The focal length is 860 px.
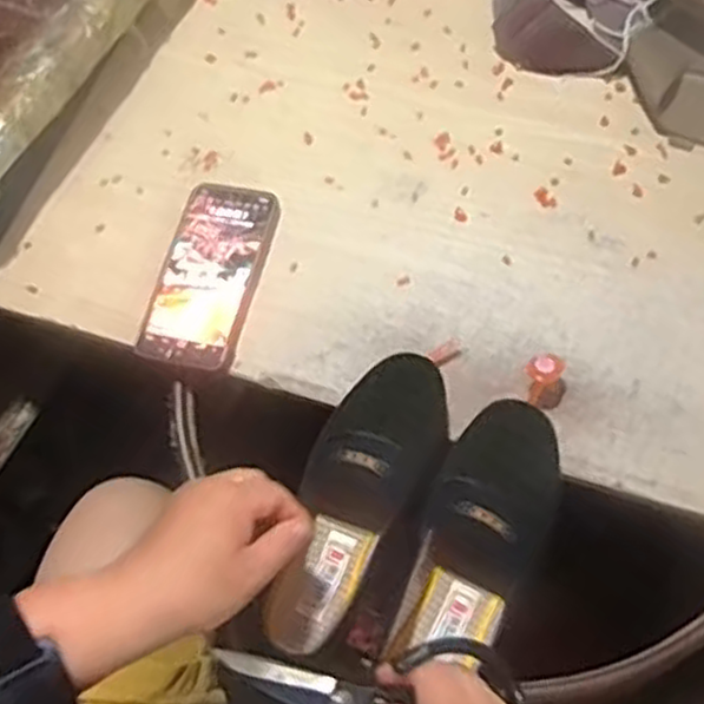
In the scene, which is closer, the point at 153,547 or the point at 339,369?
the point at 153,547

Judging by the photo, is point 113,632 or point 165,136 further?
point 165,136

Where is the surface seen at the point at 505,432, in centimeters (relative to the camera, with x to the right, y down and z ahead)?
(10.8, 5.6, 60.7)

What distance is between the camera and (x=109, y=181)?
0.778m

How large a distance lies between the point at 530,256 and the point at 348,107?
22.6 cm

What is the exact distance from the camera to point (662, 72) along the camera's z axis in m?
0.749

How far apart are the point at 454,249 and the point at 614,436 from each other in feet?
0.653

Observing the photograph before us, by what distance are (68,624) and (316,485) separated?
21.1 centimetres

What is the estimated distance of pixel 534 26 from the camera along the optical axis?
29.15 inches

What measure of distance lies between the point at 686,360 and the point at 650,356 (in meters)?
0.027

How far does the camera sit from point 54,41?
2.387 feet

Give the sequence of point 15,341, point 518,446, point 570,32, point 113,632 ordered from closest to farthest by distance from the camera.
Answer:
point 113,632, point 518,446, point 570,32, point 15,341

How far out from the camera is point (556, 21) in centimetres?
73.6

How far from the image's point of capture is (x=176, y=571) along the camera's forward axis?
465 millimetres

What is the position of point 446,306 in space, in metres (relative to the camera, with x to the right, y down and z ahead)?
(0.076, -0.037, 0.690)

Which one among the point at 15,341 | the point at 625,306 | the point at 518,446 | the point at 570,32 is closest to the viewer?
the point at 518,446

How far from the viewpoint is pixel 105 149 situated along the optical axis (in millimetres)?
804

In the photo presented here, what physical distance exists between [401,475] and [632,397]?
0.615 ft

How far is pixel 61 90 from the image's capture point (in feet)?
2.398

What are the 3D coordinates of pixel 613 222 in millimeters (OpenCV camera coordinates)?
(217, -107, 705)

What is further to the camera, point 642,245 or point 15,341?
point 15,341

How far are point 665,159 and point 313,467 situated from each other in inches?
15.73

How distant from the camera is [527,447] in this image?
23.96 inches
